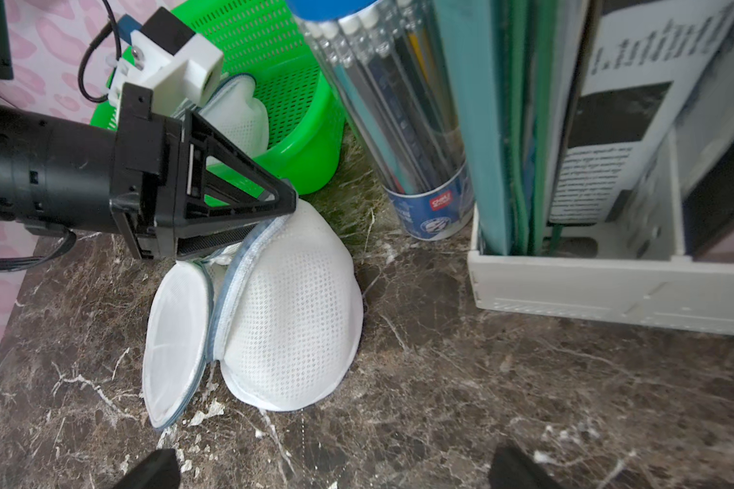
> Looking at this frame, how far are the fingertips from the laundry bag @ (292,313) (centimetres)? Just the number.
15.5
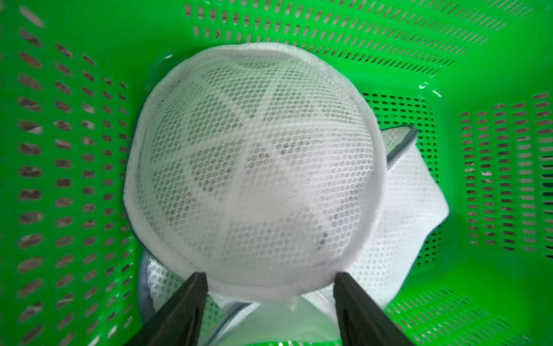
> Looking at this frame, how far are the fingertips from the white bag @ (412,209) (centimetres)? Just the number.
10.2
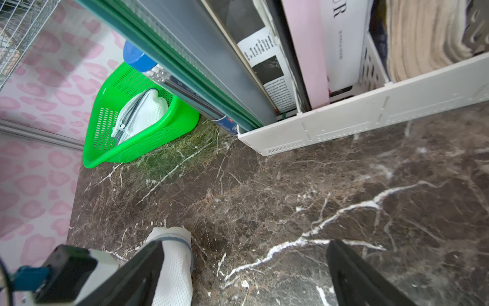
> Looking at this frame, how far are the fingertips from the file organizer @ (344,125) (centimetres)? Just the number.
19.3
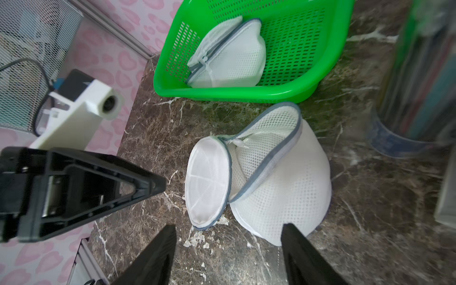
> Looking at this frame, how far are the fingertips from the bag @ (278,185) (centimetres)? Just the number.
10.7
